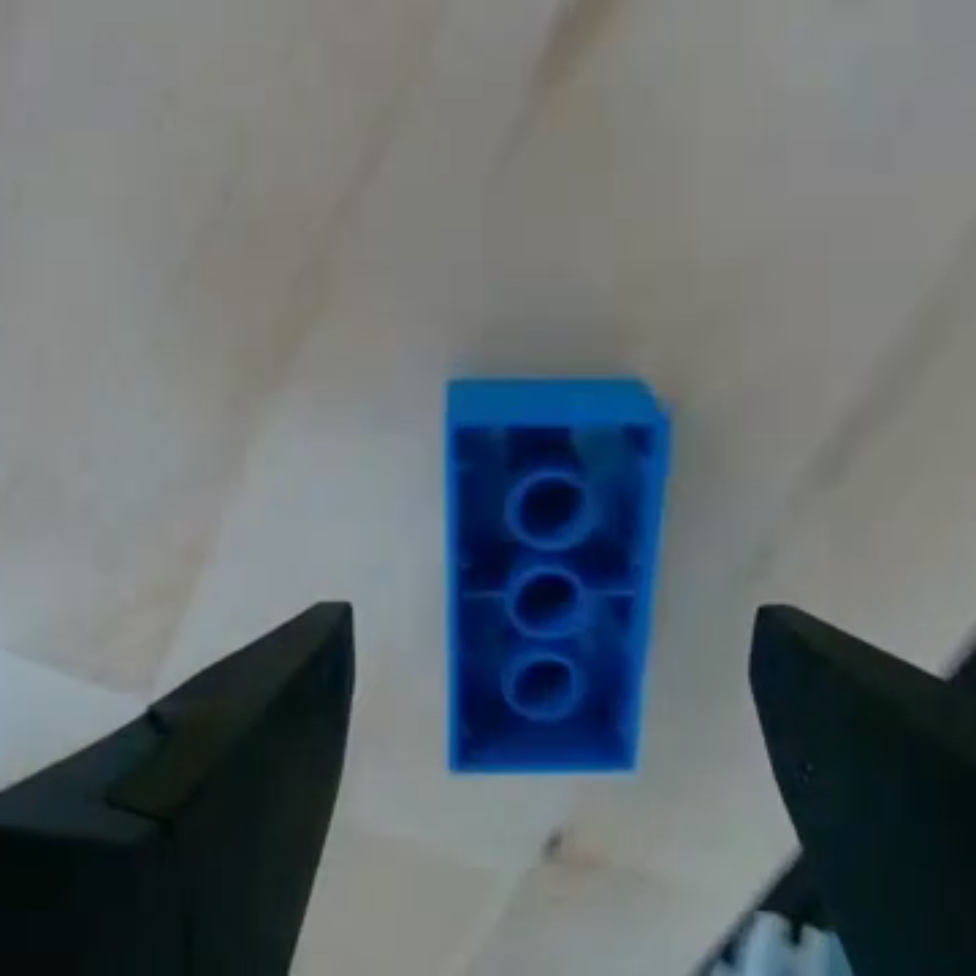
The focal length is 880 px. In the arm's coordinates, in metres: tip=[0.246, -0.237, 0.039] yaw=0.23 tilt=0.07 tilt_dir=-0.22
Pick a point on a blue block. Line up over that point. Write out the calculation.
Blue block: pixel (557, 443)
Where the gripper would land: (541, 541)
Error right in the image ≈ 0.002 m
Error up in the image ≈ 0.015 m
Image right, in the arm's axes = (cos(yaw), sin(yaw)) = (cos(0.23), sin(0.23)) = (0.974, 0.228)
Image up, in the arm's axes = (-sin(yaw), cos(yaw)) = (-0.228, 0.974)
Move = error right × image right + error up × image up = 0.002 × (0.974, 0.228) + 0.015 × (-0.228, 0.974) = (-0.001, 0.015) m
Target = tip + move = (0.246, -0.237) + (-0.001, 0.015) = (0.245, -0.222) m
Distance to move = √((-0.001)² + 0.015²) = 0.015 m
Lined up before the move (within 0.02 m)? 0.015 < 0.02, so yes
